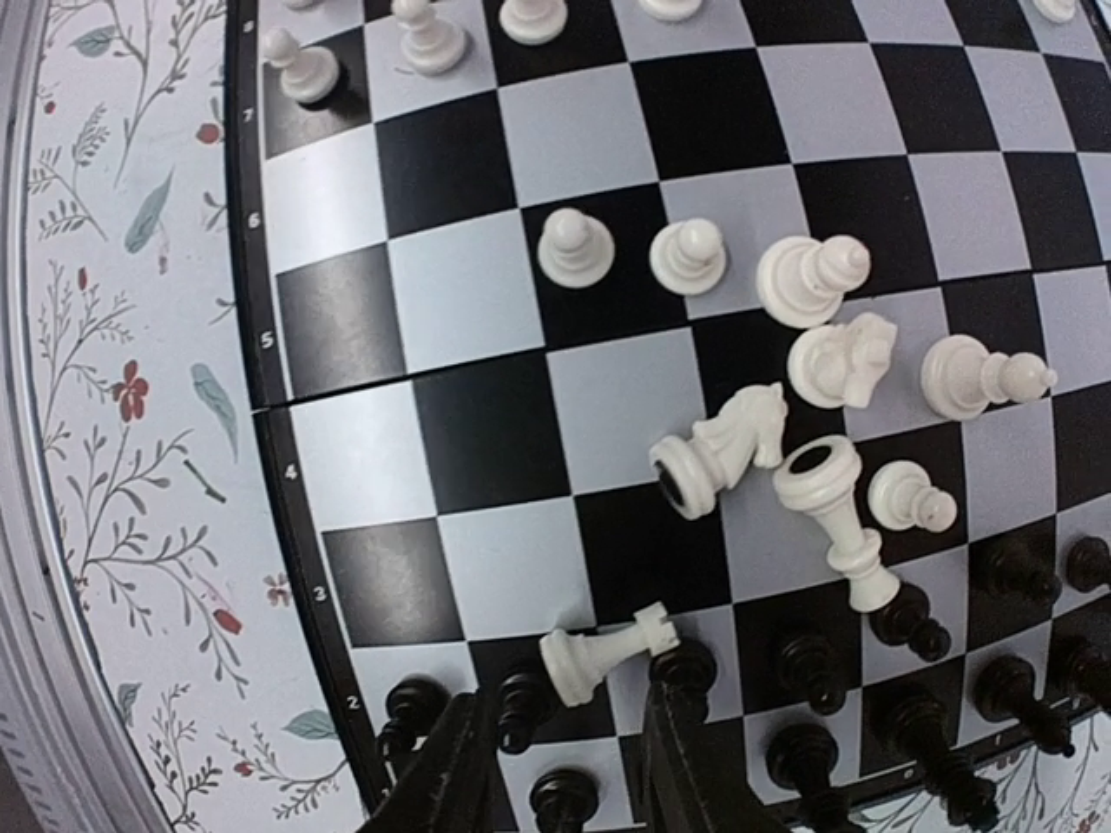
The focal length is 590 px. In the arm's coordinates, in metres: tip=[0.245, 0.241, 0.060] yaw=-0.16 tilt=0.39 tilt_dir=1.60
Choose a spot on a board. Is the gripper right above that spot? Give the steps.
Board: at (460, 415)
Where the gripper would land: (574, 660)
Gap right in the picture ≈ -0.025 m
Gap up in the picture ≈ 0.051 m
Picture right, in the arm's axes = (cos(yaw), sin(yaw)) = (cos(-0.16), sin(-0.16)) = (0.987, -0.159)
Picture up, in the arm's axes = (-sin(yaw), cos(yaw)) = (0.159, 0.987)
Move = gap right × picture right + gap up × picture up = -0.025 × (0.987, -0.159) + 0.051 × (0.159, 0.987) = (-0.017, 0.054) m
New position = tip + move = (0.245, 0.241) + (-0.017, 0.054) = (0.228, 0.295) m
Length of the move = √((-0.017)² + 0.054²) = 0.057 m
Lined up (within 0.02 m)? 0.057 ≥ 0.02, so no
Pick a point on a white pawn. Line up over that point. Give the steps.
White pawn: at (966, 377)
Where the gripper would land: (574, 660)
Gap right in the picture ≈ 0.086 m
Gap up in the picture ≈ 0.056 m
Picture right, in the arm's axes = (cos(yaw), sin(yaw)) = (cos(-0.16), sin(-0.16)) = (0.987, -0.159)
Picture up, in the arm's axes = (-sin(yaw), cos(yaw)) = (0.159, 0.987)
Move = gap right × picture right + gap up × picture up = 0.086 × (0.987, -0.159) + 0.056 × (0.159, 0.987) = (0.094, 0.042) m
New position = tip + move = (0.245, 0.241) + (0.094, 0.042) = (0.339, 0.283) m
Length of the move = √(0.094² + 0.042²) = 0.103 m
Lined up already (within 0.02 m)? 0.103 ≥ 0.02, so no
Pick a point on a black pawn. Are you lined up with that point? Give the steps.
Black pawn: at (1004, 684)
Where the gripper would land: (574, 660)
Gap right in the picture ≈ 0.113 m
Gap up in the picture ≈ -0.023 m
Picture right, in the arm's axes = (cos(yaw), sin(yaw)) = (cos(-0.16), sin(-0.16)) = (0.987, -0.159)
Picture up, in the arm's axes = (-sin(yaw), cos(yaw)) = (0.159, 0.987)
Move = gap right × picture right + gap up × picture up = 0.113 × (0.987, -0.159) + (-0.023) × (0.159, 0.987) = (0.108, -0.041) m
New position = tip + move = (0.245, 0.241) + (0.108, -0.041) = (0.353, 0.200) m
Length of the move = √(0.108² + (-0.041)²) = 0.116 m
Lined up (within 0.02 m)? 0.116 ≥ 0.02, so no
